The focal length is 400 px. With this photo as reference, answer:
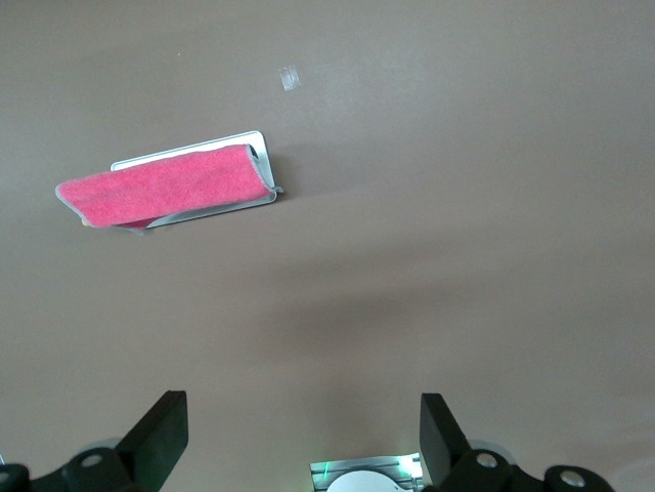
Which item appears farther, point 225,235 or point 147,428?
point 225,235

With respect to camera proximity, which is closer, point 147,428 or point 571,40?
point 147,428

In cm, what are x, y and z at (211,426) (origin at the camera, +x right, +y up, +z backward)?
(-21.0, -31.0, -69.3)

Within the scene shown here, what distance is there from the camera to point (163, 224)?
61.6 cm

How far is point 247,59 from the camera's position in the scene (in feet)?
1.82

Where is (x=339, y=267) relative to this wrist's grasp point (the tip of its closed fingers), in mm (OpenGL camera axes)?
(23, 37, -449)

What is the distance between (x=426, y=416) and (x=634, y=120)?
1.978 feet

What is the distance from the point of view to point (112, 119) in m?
0.59

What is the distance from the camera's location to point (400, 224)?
593mm

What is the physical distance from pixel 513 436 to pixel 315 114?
24.00 inches

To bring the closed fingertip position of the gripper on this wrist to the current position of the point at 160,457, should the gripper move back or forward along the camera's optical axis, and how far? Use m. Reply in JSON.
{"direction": "back", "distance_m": 0.037}

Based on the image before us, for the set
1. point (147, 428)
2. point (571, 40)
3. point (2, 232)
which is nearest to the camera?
point (147, 428)

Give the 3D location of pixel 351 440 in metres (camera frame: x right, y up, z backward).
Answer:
(0.036, -0.327, -0.682)

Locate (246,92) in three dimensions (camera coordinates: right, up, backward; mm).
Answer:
(-121, 226, -566)

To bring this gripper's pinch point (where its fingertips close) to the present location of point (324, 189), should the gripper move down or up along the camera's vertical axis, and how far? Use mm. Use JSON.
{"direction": "up", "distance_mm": 153}

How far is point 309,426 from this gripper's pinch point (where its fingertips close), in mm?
570

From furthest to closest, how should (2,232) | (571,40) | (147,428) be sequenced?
1. (2,232)
2. (571,40)
3. (147,428)

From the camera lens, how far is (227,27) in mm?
548

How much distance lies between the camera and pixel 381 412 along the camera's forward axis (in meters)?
0.67

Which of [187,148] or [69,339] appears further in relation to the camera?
[69,339]

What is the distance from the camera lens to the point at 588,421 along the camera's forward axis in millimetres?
645

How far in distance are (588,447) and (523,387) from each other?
0.16 m

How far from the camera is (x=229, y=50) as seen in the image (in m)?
0.55

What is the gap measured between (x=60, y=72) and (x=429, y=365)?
28.14 inches

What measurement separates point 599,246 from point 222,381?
0.63 m

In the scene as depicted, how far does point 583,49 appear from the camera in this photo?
52.6cm

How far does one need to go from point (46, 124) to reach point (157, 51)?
0.679 ft
